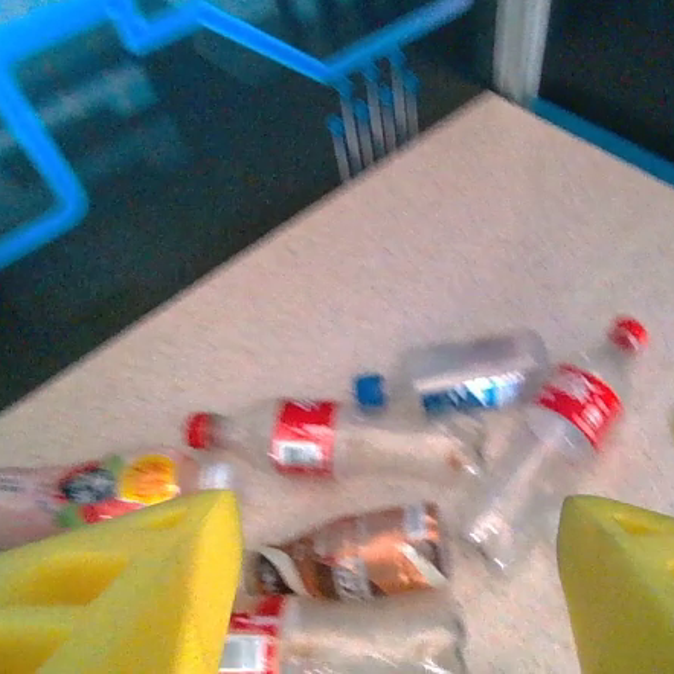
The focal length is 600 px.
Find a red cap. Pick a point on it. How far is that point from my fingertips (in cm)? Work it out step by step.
Where the fingertips would meet: pixel (396, 525), depth ≈ 9.3 cm
Red cap: pixel (627, 331), depth ≈ 50.4 cm
Forward = object depth - fingertip depth = 50.4 - 9.3 = 41.1 cm
Right of the fingertips ≈ 20.2 cm
Down from the fingertips ≈ -1.3 cm
Total distance = √(forward² + right² + down²) = √(41.1² + 20.2² + (-1.3)²) = 45.8 cm
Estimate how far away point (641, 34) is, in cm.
63.6
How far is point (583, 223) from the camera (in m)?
0.643
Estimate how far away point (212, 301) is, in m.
0.619
